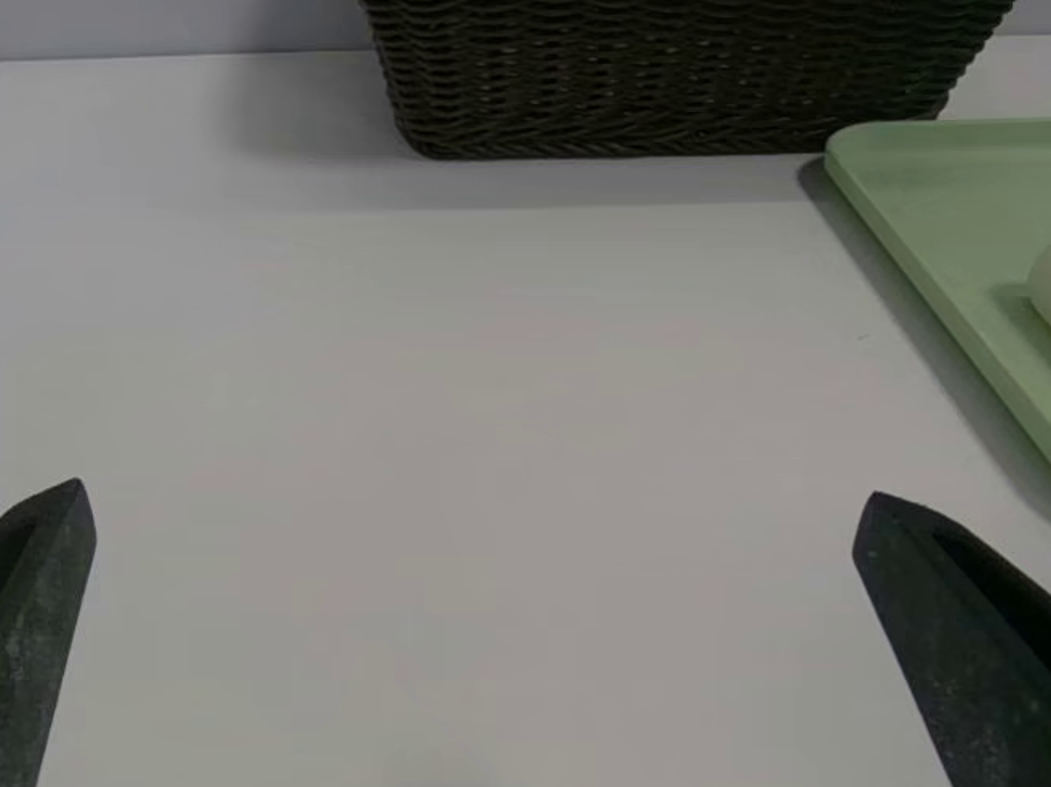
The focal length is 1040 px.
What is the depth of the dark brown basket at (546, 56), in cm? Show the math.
Real span ≈ 23.8 cm
Edge pixels: (381, 60), (970, 60)
Span in pixels = 970 - 381 = 589 px
Depth = focal length × real span / span in pixels = 1040 × 23.8 / 589 = 42.0 cm
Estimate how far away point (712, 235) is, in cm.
38.9
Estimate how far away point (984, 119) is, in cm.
43.4
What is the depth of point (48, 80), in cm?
55.2
